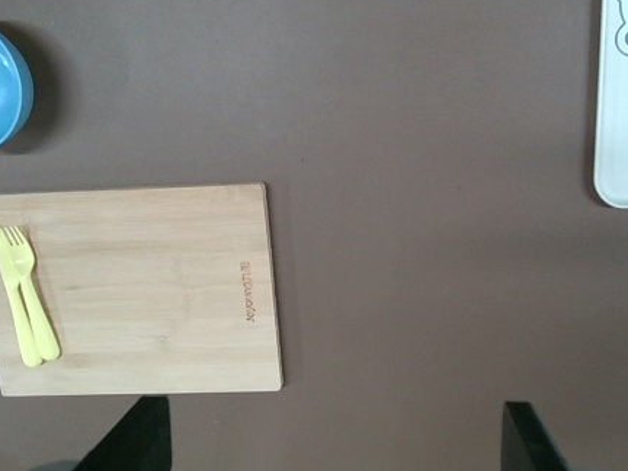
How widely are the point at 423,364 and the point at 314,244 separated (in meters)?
0.186

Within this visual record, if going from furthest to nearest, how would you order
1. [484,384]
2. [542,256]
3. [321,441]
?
[321,441] > [484,384] > [542,256]

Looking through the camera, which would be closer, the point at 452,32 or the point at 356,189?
the point at 452,32

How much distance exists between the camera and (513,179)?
0.574 m

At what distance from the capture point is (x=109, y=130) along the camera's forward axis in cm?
61.4

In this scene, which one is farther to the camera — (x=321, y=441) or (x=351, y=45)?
(x=321, y=441)

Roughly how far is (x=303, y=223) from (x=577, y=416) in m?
0.389

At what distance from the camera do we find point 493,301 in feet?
2.001

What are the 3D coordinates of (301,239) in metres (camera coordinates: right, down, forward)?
(-0.012, 0.004, 0.619)

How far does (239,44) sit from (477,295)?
1.203 feet

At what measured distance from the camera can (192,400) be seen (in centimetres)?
68.4

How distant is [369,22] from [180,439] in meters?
0.525

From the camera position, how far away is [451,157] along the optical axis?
577mm

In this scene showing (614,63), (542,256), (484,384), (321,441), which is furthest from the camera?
(321,441)

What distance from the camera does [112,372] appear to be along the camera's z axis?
67.4cm

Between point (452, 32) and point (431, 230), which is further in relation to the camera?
point (431, 230)

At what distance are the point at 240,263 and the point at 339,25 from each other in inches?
10.59

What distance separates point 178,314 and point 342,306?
0.598ft

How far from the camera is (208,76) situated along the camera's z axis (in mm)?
586

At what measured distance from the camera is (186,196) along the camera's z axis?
60.9cm

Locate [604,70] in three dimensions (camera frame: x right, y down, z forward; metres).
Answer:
(0.291, -0.166, 0.534)

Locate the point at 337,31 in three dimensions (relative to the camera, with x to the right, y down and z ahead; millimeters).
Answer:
(24, -205, 559)

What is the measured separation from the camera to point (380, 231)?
0.606 metres
